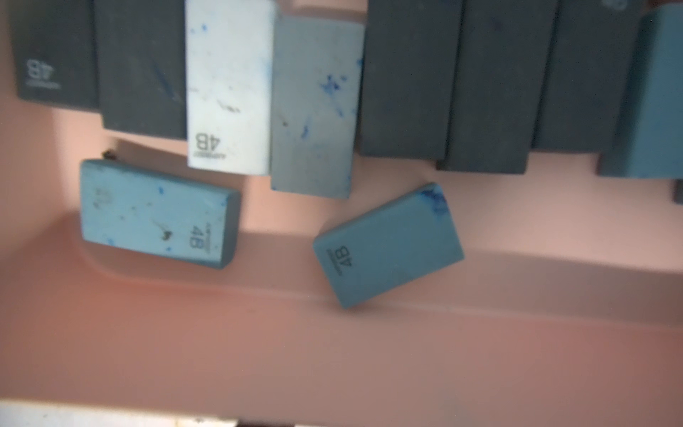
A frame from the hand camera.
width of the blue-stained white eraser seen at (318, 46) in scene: 2.4 centimetres
